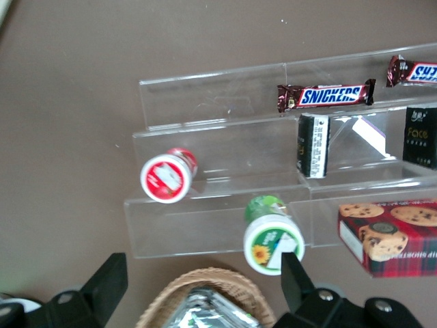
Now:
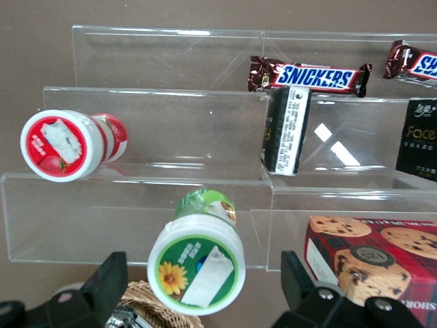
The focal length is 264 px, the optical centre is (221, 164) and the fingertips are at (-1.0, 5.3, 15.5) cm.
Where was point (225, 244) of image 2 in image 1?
[290, 231]
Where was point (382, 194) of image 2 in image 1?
[391, 183]
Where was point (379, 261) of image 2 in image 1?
[388, 231]
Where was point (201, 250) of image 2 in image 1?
[276, 235]
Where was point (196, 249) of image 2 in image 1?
[273, 235]
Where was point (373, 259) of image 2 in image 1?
[383, 230]
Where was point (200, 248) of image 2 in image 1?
[276, 234]
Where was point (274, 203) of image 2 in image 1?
[312, 198]
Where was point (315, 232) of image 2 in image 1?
[344, 216]
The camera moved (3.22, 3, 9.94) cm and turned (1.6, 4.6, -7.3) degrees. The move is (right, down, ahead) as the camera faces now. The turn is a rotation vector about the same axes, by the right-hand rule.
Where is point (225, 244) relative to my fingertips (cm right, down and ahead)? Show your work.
Match in image 1: (290, 231)
Lens distortion: small
With the camera's turn undone = (290, 231) rotated by (-1.6, -4.6, 7.3) degrees = (259, 245)
Parallax in x = 259 - 225 = 34 px
Pixels from centre = 259 - 221 = 38 px
Depth = (focal length × move right - pixels from centre × move ahead) / parallax = (264 × 3.22 - 38 × 9.94) / 34 = (850.08 - 377.72) / 34 = 472.36 / 34 = 13.9 cm
Right of the camera = (x - centre x) × depth / focal length = (225 - 221) × 13.9 / 264 = 0.2 cm
Down from the camera = (y - centre y) × depth / focal length = (244 - 164) × 13.9 / 264 = 4.2 cm
From the fingertips = (right, down, depth) - fingertips = (0.2, 4.2, 13.9) - (-1.0, 5.3, 15.5) = (1.2, -1.1, -1.6) cm
Is that point where the fingertips would close? maybe
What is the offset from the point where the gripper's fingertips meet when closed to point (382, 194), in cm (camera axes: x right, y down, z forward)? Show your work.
Match in image 1: (391, 183)
Lens distortion: small
With the camera's turn undone = (391, 183) rotated by (-1.6, -4.6, 7.3) degrees = (359, 209)
Parallax in x = 359 - 382 = -23 px
Pixels from centre = 359 - 221 = 138 px
Depth = (focal length × move right - pixels from centre × move ahead) / parallax = (264 × 3.22 - 138 × 9.94) / (-23) = (850.08 - 1371.72) / (-23) = -521.64 / (-23) = 22.7 cm
Right of the camera = (x - centre x) × depth / focal length = (382 - 221) × 22.7 / 264 = 13.8 cm
Down from the camera = (y - centre y) × depth / focal length = (194 - 164) × 22.7 / 264 = 2.6 cm
From the fingertips = (right, down, depth) - fingertips = (13.8, 2.6, 22.7) - (-1.0, 5.3, 15.5) = (14.8, -2.7, 7.2) cm
Is that point where the fingertips would close? no
